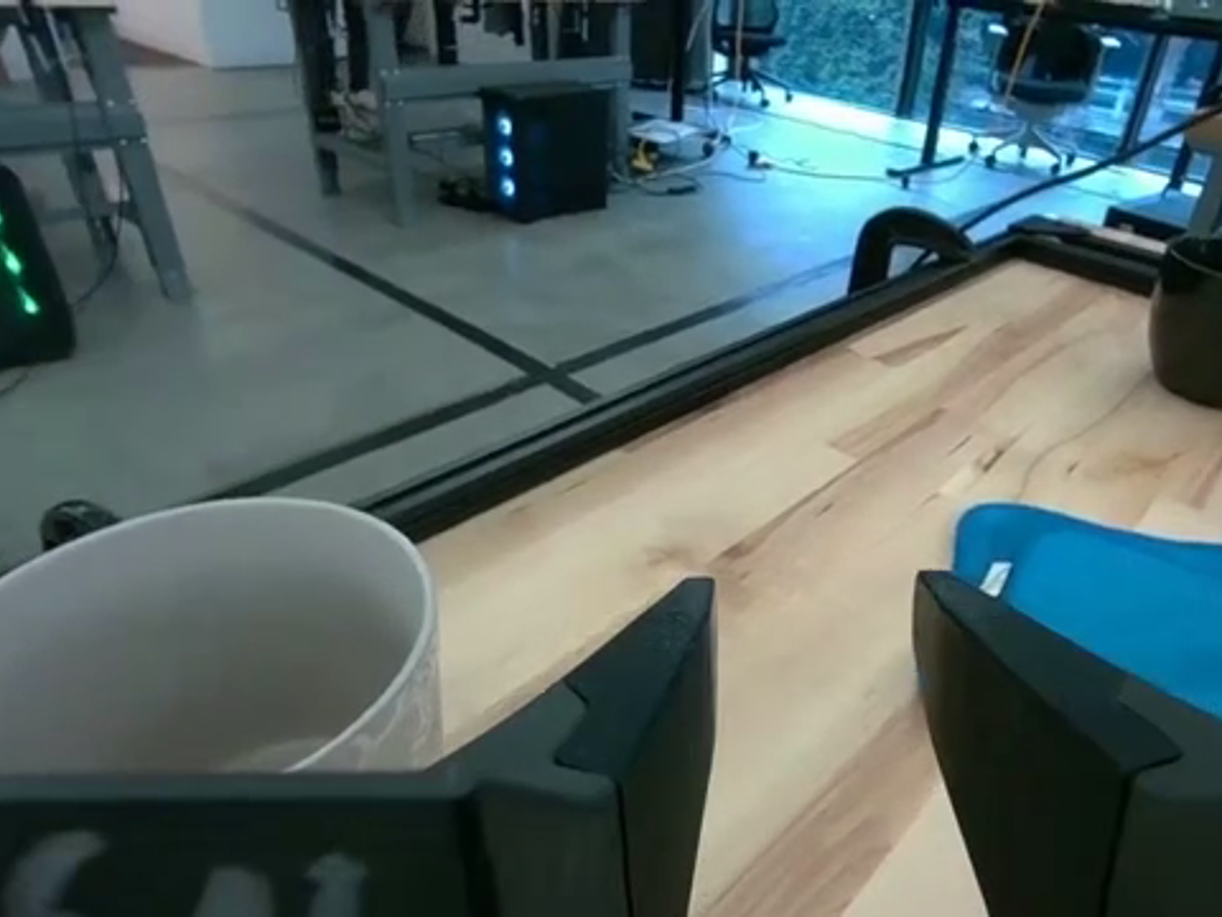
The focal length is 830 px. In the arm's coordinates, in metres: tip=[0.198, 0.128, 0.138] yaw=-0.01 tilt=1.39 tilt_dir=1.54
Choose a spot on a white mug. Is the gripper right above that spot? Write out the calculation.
White mug: at (204, 645)
Going straight down, the gripper lands: below the image
Error right in the image ≈ -0.148 m
Error up in the image ≈ 0.085 m
Image right, in the arm's axes = (cos(yaw), sin(yaw)) = (cos(-0.01), sin(-0.01)) = (1.000, -0.010)
Image up, in the arm's axes = (-sin(yaw), cos(yaw)) = (0.010, 1.000)
Move = error right × image right + error up × image up = -0.148 × (1.000, -0.010) + 0.085 × (0.010, 1.000) = (-0.147, 0.086) m
Target = tip + move = (0.198, 0.128) + (-0.147, 0.086) = (0.051, 0.214) m
Distance to move = √((-0.147)² + 0.086²) = 0.170 m
Lined up (within 0.02 m)? 0.170 ≥ 0.02, so no
